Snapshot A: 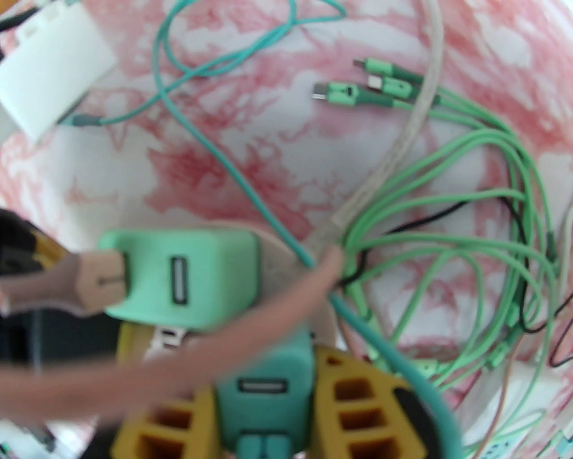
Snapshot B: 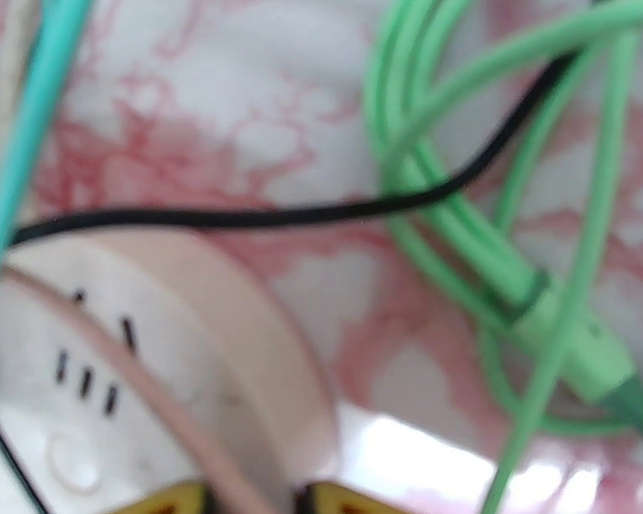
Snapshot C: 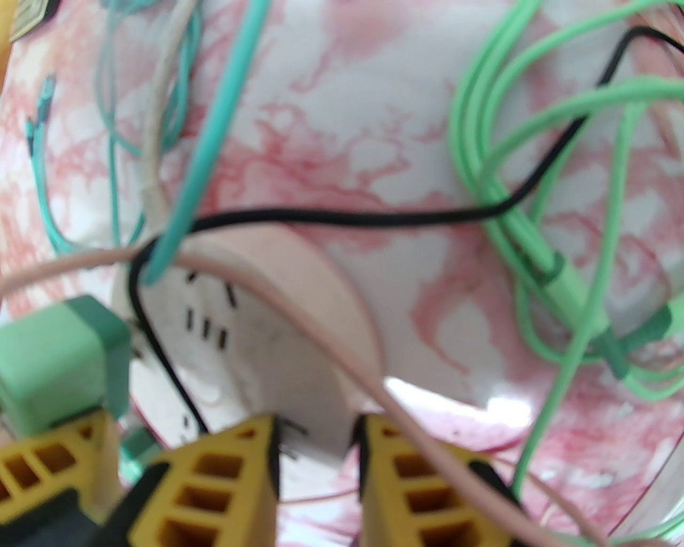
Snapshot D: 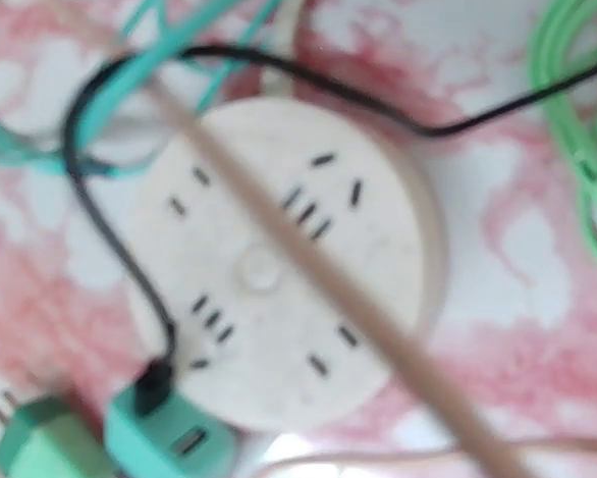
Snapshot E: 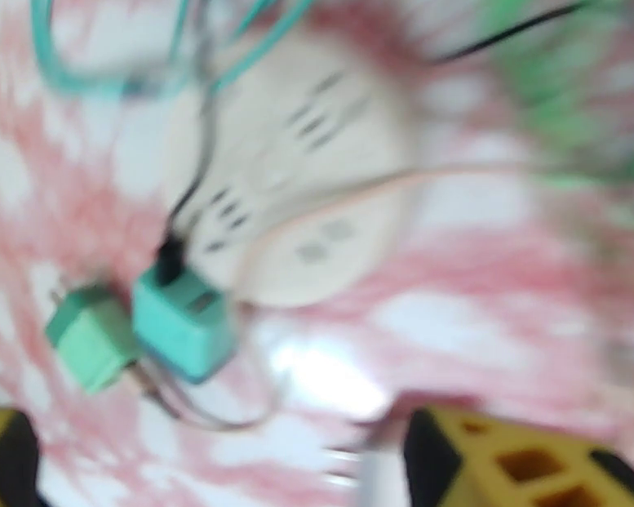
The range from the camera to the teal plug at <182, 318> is 21.0 cm.
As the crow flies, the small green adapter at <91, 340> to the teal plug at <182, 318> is 7.0 cm.
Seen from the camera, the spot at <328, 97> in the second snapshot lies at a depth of 10.0 cm.
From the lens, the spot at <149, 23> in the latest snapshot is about 24.2 cm away.
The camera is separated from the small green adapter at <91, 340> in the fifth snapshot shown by 24.9 cm.
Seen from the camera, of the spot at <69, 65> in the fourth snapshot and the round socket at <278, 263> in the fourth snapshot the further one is the spot at <69, 65> in the fourth snapshot.
